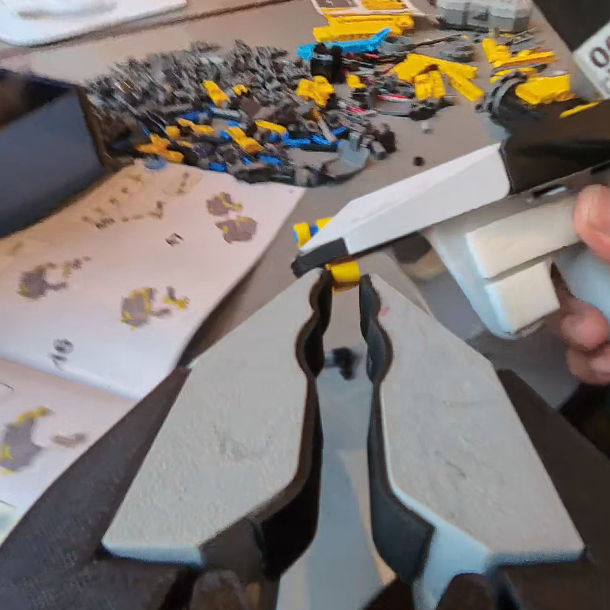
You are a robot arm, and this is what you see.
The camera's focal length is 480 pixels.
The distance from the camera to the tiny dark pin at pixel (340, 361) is twenty-one centimetres.
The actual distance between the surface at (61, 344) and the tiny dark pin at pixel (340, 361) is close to twelve centimetres.
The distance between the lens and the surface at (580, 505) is seven centimetres.
